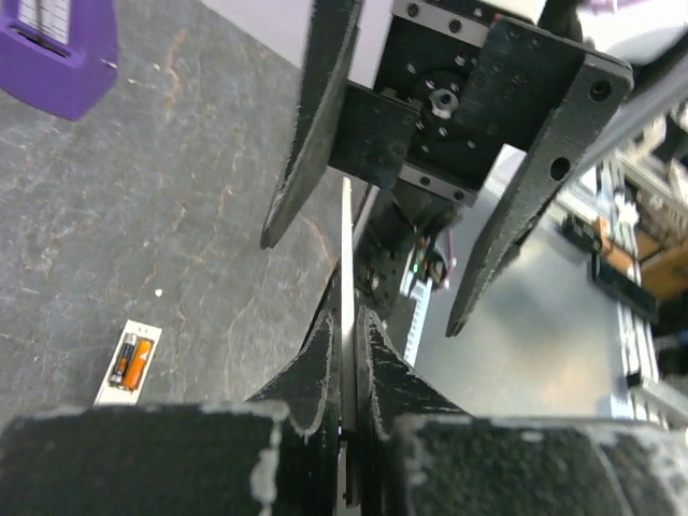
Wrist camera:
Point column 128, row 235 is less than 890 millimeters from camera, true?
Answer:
yes
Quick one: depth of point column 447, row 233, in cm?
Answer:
70.1 centimeters
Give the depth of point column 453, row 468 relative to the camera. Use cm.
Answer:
3.1 centimeters
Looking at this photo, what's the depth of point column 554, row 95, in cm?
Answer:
19.7 centimeters
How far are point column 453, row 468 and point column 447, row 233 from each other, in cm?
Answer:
68.8 centimeters
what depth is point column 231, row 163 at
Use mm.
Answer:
579 millimeters
